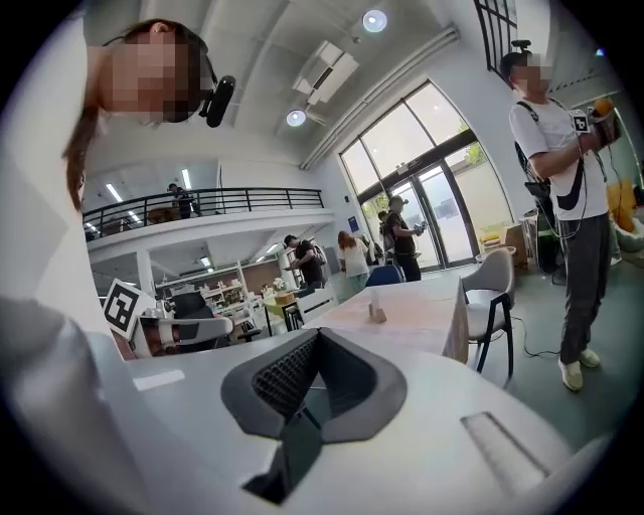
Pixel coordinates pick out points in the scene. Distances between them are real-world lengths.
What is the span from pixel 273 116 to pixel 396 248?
5.329 metres

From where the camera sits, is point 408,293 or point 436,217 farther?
point 436,217

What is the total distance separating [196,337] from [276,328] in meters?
3.839

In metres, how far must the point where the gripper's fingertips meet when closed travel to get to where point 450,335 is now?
0.509

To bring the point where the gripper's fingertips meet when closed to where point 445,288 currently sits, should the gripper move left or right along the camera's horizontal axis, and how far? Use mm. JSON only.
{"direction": "right", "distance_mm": 647}

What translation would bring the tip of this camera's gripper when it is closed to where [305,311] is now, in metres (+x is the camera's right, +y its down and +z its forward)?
(-0.124, 0.412, 1.106)

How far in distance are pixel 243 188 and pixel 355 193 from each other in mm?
3385

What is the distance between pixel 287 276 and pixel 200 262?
4.627m

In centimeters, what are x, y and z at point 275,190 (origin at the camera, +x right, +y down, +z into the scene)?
(-142.4, -200.1, 440.7)

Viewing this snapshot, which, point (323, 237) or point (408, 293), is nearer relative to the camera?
point (408, 293)

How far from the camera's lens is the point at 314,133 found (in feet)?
15.544

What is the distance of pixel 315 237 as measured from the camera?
20.284 feet

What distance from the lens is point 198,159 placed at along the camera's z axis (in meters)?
3.556

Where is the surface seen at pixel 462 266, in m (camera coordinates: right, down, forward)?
(3.260, 0.253, 2.774)

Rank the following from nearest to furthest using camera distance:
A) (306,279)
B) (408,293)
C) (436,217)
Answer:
(408,293), (306,279), (436,217)

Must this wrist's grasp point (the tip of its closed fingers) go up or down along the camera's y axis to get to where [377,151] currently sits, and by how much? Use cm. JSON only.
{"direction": "up", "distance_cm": 305.4}

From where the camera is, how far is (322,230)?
5789mm

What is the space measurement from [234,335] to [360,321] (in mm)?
3833

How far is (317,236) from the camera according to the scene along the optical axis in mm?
6069

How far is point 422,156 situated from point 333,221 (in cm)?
328.3

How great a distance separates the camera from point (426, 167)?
288.4 centimetres

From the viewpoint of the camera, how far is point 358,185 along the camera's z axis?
4550 mm

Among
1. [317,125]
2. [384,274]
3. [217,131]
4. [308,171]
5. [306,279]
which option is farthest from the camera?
[308,171]

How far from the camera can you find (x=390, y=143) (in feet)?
11.151

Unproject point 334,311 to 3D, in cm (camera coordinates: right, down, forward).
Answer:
(8.5, 35.8, 93.3)

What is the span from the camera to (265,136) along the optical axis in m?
4.452

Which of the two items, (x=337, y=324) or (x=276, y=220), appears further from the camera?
(x=276, y=220)
